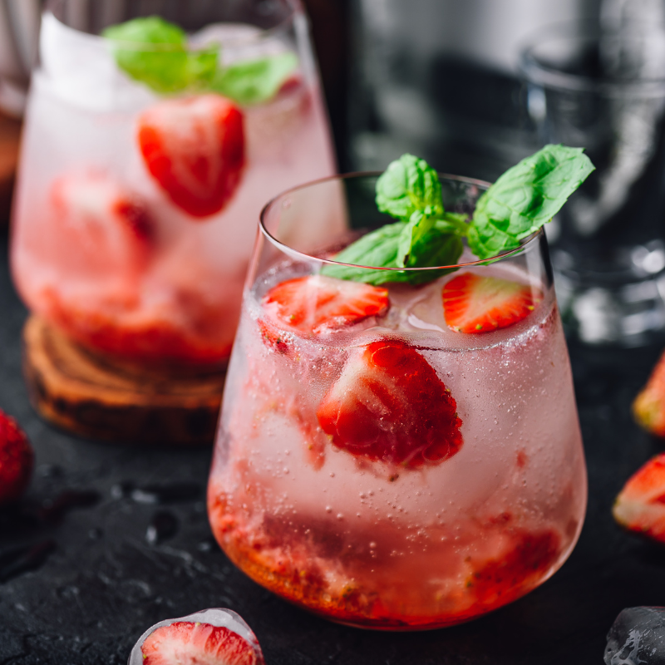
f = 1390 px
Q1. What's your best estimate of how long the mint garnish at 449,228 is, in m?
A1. 0.070

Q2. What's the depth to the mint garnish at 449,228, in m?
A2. 0.338

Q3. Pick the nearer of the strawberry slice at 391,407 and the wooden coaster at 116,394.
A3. strawberry slice

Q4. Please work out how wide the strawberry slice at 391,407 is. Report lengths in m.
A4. 0.032

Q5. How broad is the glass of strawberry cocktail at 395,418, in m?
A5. 0.085

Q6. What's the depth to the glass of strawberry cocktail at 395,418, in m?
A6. 0.315

